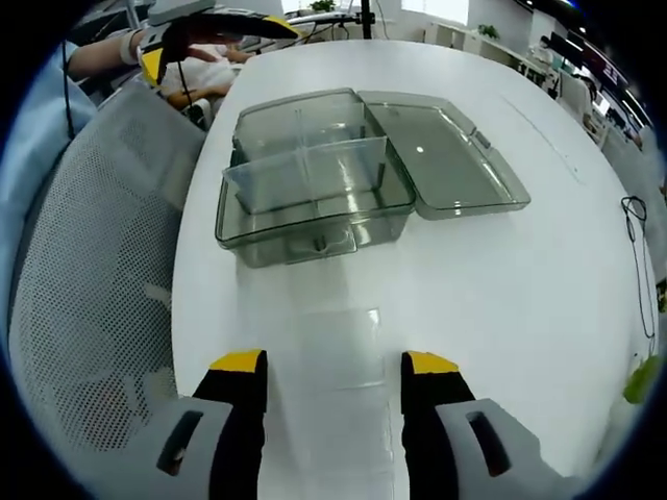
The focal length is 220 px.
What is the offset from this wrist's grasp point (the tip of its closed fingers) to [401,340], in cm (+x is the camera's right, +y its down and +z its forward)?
(3.8, -0.9, 0.0)

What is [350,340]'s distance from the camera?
12.9 centimetres

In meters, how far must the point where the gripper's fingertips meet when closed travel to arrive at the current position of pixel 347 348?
0.006

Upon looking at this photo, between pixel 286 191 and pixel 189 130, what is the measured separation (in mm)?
221

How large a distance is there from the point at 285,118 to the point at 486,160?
20.3 centimetres

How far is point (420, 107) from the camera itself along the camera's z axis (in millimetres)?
190

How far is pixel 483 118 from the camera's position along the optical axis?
0.226 m

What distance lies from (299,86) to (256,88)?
0.098 metres

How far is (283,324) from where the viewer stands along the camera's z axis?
0.445 ft

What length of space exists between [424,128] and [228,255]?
20.9cm

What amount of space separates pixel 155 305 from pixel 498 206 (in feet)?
0.962

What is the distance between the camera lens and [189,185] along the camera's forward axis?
225mm

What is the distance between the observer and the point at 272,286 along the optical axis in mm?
147

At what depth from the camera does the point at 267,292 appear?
145 millimetres

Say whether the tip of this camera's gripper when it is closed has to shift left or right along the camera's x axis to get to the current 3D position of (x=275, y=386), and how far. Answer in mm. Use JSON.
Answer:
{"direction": "left", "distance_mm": 41}

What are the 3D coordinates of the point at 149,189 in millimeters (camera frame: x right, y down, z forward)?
(-209, -75, 176)

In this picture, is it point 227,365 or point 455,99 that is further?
point 455,99

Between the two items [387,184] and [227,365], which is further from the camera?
[387,184]

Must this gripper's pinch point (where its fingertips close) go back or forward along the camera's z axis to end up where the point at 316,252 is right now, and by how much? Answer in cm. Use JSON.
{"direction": "forward", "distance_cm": 2.0}

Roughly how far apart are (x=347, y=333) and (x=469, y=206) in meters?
0.110

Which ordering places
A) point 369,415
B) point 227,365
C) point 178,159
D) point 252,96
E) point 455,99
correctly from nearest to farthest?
point 227,365 → point 369,415 → point 178,159 → point 455,99 → point 252,96

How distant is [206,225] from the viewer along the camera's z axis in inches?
6.90

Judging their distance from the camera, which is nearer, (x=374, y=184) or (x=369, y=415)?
(x=369, y=415)

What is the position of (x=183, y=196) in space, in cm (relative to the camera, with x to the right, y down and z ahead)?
(-18.3, -7.2, 21.7)

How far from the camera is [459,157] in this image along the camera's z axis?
158mm

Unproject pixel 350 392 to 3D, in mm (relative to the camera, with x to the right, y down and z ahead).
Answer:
(10, 83, 115)

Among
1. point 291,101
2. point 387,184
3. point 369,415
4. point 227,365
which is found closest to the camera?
point 227,365
